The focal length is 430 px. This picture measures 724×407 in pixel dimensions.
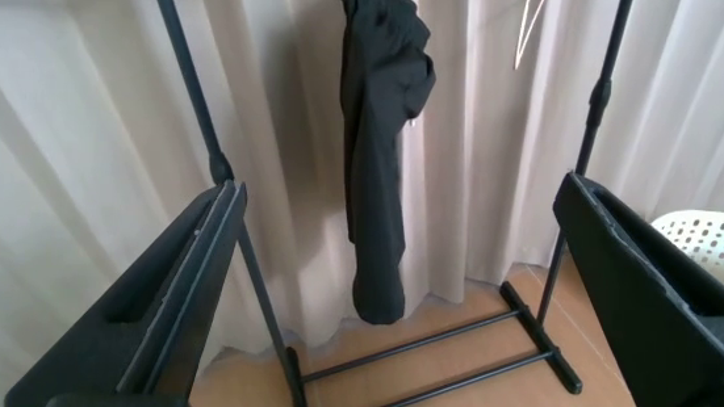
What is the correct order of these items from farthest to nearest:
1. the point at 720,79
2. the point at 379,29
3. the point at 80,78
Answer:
the point at 720,79 > the point at 80,78 > the point at 379,29

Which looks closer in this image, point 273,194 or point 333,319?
point 273,194

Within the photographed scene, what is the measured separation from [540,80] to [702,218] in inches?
28.97

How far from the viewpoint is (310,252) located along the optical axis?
1161 mm

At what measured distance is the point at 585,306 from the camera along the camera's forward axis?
4.635ft

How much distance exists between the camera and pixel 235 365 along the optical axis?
138.0 centimetres

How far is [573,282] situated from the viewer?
1.497 metres

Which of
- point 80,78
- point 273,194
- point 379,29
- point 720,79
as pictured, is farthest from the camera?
point 720,79

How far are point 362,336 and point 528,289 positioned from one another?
0.607 meters

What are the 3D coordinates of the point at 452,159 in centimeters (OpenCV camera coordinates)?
(23.0, -11.3, 109.8)

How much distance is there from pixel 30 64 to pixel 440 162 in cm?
87.2

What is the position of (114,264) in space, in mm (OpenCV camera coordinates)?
(-585, 145, 1019)

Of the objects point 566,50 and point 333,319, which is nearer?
point 566,50

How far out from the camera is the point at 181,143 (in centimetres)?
88.5

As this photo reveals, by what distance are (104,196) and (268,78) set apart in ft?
1.472

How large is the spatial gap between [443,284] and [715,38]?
101.1 centimetres

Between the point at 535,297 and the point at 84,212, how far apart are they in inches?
52.82

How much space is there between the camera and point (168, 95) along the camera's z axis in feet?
2.701

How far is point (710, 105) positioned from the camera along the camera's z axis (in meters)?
1.277

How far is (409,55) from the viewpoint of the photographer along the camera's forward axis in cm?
56.3

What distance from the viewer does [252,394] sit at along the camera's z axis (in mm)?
1297

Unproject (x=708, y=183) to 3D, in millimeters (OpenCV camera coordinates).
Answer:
(1252, -74, 1522)

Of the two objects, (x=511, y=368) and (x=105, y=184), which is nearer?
(x=105, y=184)
